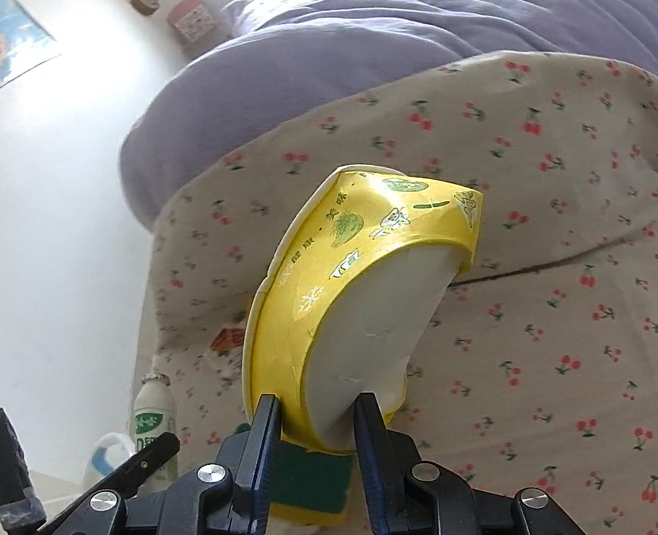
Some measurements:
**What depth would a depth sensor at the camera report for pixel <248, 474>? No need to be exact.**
70 millimeters

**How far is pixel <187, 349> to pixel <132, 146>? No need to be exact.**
233 millimeters

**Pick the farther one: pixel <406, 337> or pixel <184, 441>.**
pixel <184, 441>

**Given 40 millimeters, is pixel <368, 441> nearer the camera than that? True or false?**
false

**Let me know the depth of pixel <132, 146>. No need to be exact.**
294 millimeters

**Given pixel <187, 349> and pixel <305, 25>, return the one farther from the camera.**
pixel <187, 349>

